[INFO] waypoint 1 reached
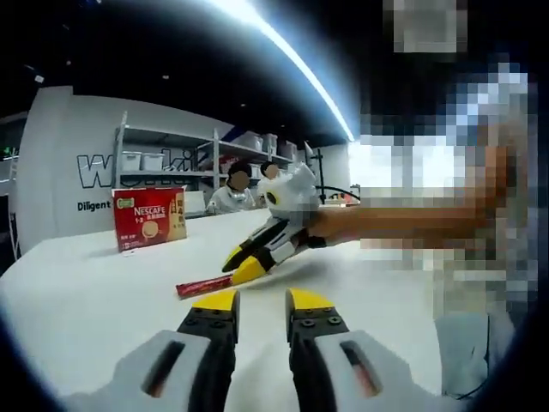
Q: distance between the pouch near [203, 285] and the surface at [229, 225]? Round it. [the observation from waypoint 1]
0.64 metres.

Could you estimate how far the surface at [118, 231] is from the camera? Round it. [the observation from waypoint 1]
0.37 metres.

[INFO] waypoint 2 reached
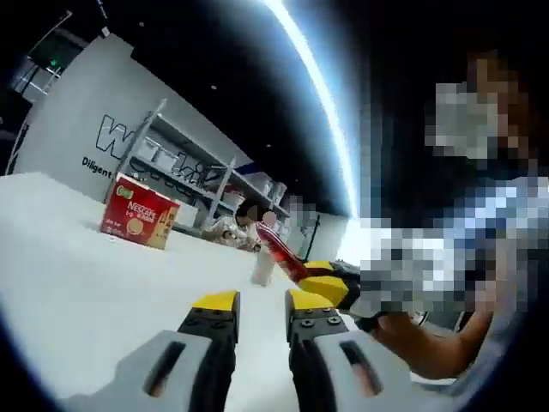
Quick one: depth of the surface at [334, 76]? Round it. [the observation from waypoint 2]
1.58 metres.

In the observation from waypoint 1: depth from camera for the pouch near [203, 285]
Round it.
0.23 metres.

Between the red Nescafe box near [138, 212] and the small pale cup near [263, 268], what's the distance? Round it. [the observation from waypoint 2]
0.48 metres.

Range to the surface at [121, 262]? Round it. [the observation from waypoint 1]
0.30 metres.

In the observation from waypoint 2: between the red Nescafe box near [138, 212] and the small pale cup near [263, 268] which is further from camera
The small pale cup.

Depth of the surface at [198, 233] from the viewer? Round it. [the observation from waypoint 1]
0.66 metres.

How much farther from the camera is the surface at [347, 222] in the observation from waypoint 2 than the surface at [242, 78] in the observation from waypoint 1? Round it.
2.84 metres.

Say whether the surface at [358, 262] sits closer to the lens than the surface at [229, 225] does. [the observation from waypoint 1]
Yes.

